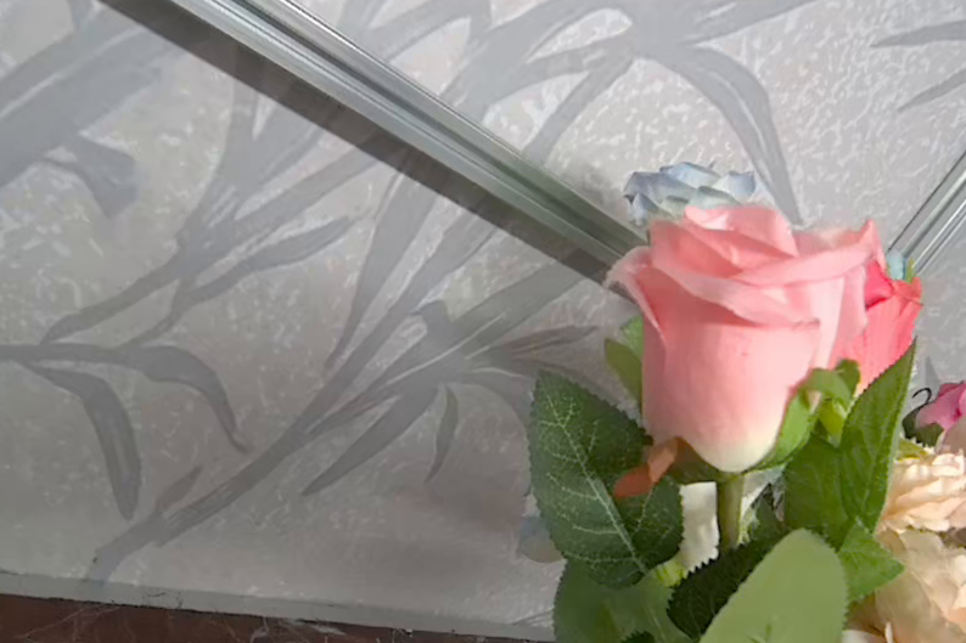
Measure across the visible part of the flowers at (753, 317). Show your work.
True size ~ 4.8 cm
Edge pixels: (680, 217), (801, 382)
Apparent size = sqrt((801 - 680)**2 + (382 - 217)**2) = 205 px
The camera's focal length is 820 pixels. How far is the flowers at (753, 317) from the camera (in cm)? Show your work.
Depth = focal length * true size / apparent size = 820 * 4.8 / 205 = 19.2 cm
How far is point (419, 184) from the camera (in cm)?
56.0
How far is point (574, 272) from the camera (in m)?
0.672
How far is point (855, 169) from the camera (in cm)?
74.8
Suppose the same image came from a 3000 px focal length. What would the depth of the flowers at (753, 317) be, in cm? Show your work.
Depth = focal length * true size / apparent size = 3000 * 4.8 / 205 = 70.2 cm
